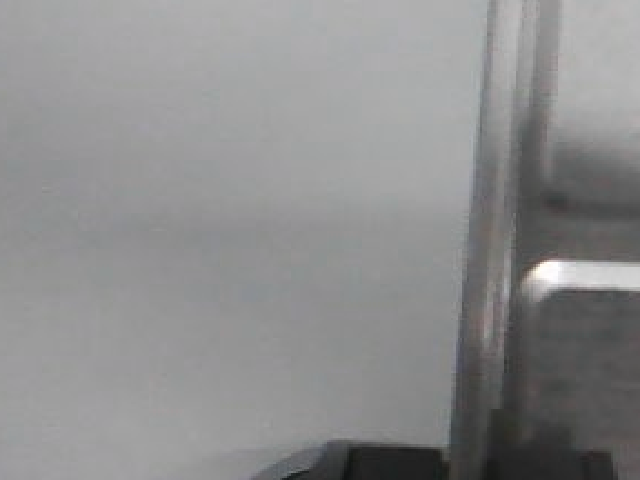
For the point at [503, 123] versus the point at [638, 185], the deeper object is the point at [638, 185].
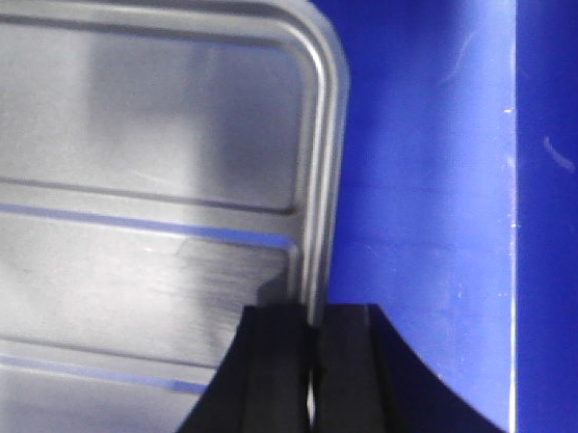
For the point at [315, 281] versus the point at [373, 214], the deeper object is the point at [373, 214].
